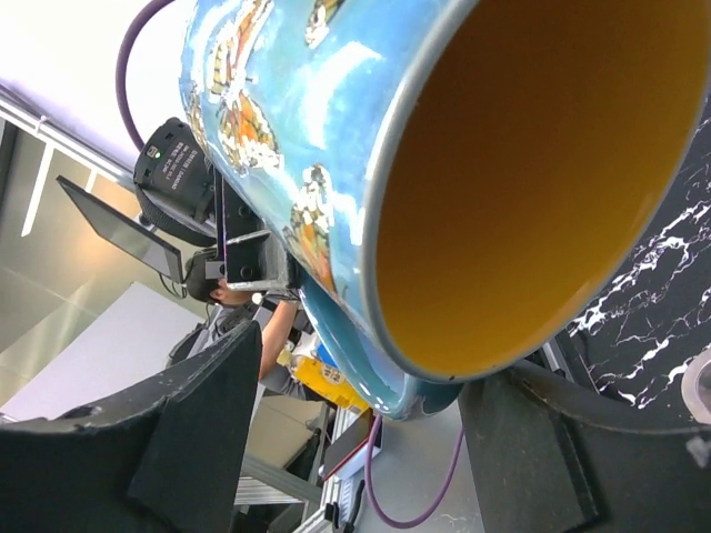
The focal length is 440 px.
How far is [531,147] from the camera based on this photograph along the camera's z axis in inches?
4.59

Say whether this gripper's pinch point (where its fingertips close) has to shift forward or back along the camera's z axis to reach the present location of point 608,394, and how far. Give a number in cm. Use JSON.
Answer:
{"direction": "forward", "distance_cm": 28.4}

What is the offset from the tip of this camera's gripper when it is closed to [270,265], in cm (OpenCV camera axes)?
(-3.6, -2.2, 3.6)

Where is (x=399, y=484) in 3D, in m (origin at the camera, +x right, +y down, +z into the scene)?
(0.061, 0.328, 0.665)

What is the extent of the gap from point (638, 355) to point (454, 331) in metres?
0.421

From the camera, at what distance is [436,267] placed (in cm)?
11.7

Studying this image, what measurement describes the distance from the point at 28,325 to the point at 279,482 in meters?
1.995

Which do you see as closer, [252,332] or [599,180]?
[599,180]

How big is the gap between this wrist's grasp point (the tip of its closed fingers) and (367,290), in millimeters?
88

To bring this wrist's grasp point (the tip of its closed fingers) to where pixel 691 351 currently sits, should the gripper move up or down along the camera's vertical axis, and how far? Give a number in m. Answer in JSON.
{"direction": "down", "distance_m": 0.052}

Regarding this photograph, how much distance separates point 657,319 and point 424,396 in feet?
1.396

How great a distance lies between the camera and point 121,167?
78.3 cm

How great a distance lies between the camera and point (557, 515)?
0.071 meters

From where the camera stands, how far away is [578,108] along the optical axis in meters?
0.105

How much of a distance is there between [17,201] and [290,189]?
3086 millimetres

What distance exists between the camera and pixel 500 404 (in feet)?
0.311

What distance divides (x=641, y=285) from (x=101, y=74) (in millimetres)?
842

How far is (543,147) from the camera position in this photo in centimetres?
11.4

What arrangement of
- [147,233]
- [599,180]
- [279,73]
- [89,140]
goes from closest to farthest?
[279,73] < [599,180] < [147,233] < [89,140]

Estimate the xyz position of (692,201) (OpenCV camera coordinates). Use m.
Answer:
(0.365, -0.076, 0.471)

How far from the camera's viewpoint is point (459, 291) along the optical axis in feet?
0.364

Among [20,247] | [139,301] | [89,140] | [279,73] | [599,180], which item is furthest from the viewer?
[20,247]

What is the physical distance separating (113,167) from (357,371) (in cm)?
80.2

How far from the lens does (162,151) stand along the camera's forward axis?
0.274 metres

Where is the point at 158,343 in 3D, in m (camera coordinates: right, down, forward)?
(-1.058, 0.380, 2.269)

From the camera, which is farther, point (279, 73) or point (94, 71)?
point (94, 71)

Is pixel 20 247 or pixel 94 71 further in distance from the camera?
pixel 20 247
